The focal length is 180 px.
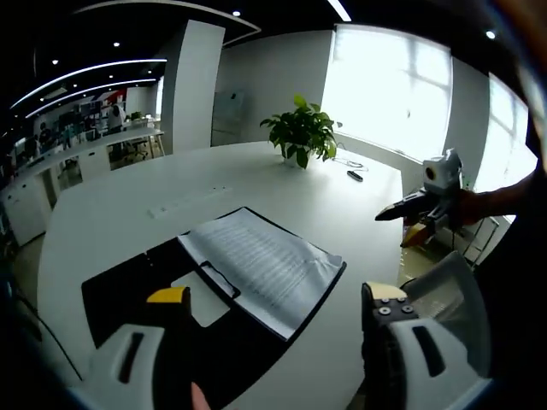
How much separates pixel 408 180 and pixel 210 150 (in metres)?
2.248

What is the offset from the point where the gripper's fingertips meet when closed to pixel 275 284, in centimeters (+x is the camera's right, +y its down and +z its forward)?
(-0.4, 7.6, 17.3)

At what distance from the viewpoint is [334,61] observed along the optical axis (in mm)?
1867

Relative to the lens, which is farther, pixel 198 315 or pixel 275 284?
pixel 275 284

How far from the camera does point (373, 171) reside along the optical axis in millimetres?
1187

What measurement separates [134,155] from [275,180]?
4152 millimetres

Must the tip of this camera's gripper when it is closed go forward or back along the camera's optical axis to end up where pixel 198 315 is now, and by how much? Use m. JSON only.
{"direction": "forward", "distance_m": 0.101}

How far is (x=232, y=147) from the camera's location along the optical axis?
1.183m

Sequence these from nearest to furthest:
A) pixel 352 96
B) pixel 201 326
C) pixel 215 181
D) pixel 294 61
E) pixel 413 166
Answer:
pixel 201 326, pixel 215 181, pixel 413 166, pixel 352 96, pixel 294 61

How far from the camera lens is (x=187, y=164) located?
78.4 cm

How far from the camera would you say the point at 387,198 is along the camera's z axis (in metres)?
0.746

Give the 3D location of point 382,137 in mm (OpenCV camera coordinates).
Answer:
(1395, -893, 1937)

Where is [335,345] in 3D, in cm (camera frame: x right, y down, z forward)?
(9.0, 21.2, 20.0)

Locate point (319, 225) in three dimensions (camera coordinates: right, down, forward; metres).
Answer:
(0.119, 0.054, 0.483)

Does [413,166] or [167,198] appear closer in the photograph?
[167,198]

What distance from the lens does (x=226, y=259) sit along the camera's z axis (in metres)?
0.320

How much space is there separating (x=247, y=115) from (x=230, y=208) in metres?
3.027

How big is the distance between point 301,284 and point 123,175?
0.855 metres

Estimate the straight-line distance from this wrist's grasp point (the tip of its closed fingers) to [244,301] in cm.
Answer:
17.3

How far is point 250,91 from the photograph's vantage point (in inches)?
109.55

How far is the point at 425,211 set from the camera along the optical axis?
10.28 inches

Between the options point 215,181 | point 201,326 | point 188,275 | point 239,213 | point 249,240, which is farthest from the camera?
point 215,181

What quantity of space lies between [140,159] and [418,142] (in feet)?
16.268

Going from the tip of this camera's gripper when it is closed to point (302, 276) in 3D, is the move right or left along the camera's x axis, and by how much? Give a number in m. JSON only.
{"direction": "right", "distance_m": 0.045}

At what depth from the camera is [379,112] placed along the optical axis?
1837 millimetres

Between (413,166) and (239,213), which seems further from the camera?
(413,166)

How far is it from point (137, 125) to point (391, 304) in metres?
4.853
